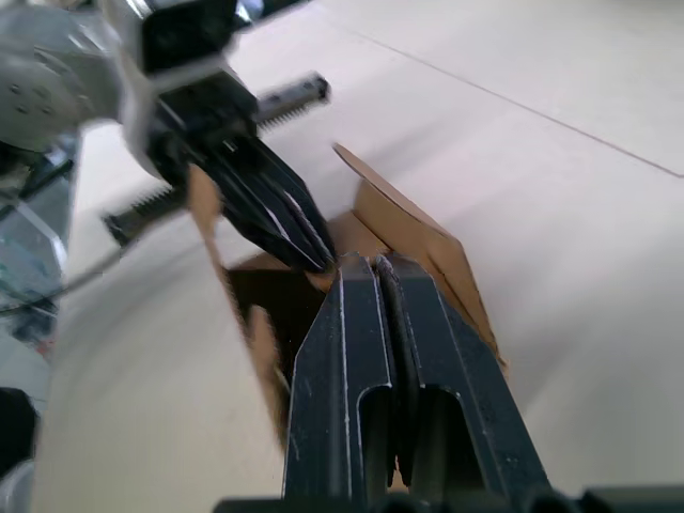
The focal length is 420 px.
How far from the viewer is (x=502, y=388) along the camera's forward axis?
61 millimetres

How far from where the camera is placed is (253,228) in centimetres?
16.3

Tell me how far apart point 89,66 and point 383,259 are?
0.211 m

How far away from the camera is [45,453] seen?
0.742 feet

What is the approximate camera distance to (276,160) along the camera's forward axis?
0.184m

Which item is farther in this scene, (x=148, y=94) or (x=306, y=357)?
(x=148, y=94)

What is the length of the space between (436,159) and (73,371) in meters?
0.272

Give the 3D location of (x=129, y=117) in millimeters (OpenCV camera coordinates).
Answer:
(-94, -60, 183)

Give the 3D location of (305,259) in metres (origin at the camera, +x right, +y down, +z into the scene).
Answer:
(-0.013, 0.002, 0.149)

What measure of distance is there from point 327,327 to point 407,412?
0.018 metres

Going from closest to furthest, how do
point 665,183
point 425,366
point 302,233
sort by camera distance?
point 425,366
point 302,233
point 665,183

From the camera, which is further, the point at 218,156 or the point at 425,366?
the point at 218,156

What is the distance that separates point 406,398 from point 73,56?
0.237 m

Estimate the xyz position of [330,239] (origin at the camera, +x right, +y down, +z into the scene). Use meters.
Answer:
(-0.004, -0.005, 0.155)

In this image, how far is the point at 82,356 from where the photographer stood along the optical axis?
26.4 cm

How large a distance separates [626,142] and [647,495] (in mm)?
247

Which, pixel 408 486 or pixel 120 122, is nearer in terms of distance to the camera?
pixel 408 486

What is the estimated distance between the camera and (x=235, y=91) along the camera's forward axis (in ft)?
0.589

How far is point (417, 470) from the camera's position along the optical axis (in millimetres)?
64

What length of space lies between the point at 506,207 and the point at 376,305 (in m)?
0.191

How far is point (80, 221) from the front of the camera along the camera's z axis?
1.232ft

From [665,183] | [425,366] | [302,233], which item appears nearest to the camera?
[425,366]

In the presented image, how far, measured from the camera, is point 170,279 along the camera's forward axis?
0.281 metres
